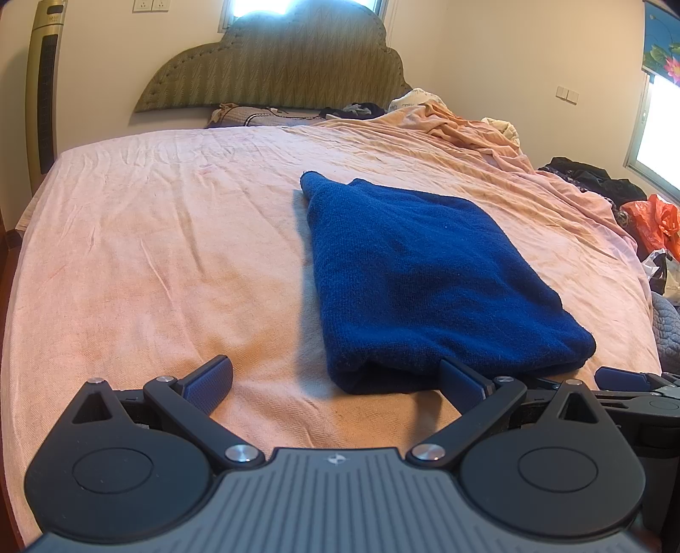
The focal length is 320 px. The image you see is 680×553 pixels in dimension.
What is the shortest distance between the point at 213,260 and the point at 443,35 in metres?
2.907

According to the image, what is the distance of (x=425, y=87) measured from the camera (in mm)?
2211

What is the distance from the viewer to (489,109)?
197.4 centimetres

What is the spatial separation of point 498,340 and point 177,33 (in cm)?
162.1

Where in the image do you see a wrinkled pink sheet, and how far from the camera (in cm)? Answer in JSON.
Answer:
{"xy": [149, 238], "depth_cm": 21.5}

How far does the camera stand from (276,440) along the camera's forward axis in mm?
115

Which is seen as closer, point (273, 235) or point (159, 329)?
point (159, 329)

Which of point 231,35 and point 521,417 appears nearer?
point 521,417

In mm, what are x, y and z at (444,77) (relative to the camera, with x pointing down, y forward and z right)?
(-1721, 2112, 912)

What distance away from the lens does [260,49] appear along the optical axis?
48.96 inches

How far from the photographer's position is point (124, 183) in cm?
30.0

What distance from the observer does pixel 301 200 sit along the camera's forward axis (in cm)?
33.1

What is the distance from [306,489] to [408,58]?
8.685 feet

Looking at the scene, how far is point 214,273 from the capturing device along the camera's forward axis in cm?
19.7

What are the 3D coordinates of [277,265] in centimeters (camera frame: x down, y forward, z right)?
(-1.4, 21.8, -3.9)

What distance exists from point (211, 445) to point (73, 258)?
20.5 centimetres

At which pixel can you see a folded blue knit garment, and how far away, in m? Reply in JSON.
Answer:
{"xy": [417, 272], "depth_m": 0.193}

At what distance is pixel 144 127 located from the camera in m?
1.125

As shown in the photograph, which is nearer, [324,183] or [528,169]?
[324,183]
